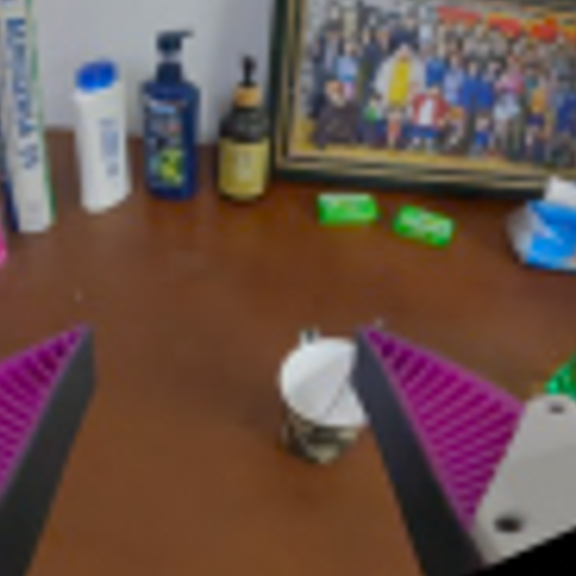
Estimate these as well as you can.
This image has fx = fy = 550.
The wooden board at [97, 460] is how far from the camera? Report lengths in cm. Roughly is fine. Approximately 48 cm.
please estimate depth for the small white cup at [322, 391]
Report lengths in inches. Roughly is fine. Approximately 20 in.
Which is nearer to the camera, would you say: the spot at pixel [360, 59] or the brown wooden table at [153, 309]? The brown wooden table at [153, 309].
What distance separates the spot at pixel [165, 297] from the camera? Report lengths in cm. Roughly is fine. Approximately 64 cm.
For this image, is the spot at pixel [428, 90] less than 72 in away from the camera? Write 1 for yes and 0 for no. 1
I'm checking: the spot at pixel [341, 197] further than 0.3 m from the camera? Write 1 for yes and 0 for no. 1
